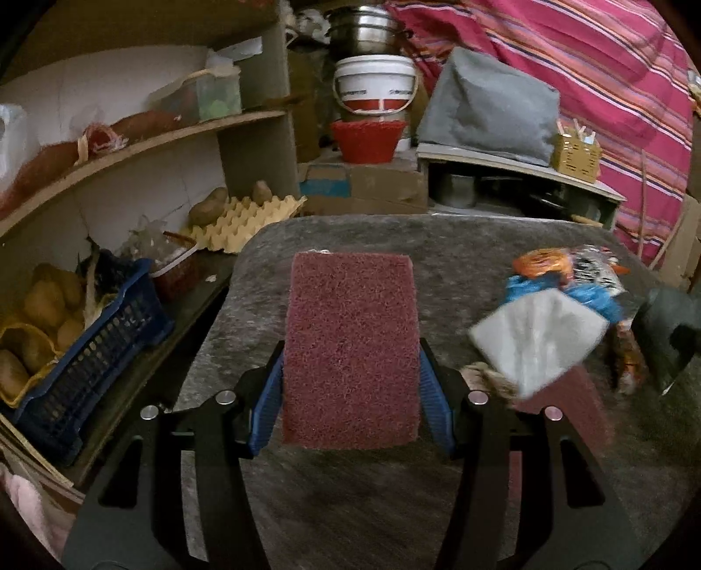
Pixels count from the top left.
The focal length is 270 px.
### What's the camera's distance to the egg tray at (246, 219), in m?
Close to 0.644 meters.

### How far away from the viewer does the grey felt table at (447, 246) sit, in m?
Roughly 0.357 meters from the viewpoint.

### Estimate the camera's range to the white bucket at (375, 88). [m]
That's 0.750 meters.

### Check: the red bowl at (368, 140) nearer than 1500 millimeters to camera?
yes

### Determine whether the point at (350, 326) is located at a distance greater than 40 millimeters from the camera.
yes

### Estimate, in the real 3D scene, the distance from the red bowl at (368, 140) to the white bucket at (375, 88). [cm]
The distance is about 27.0 centimeters.

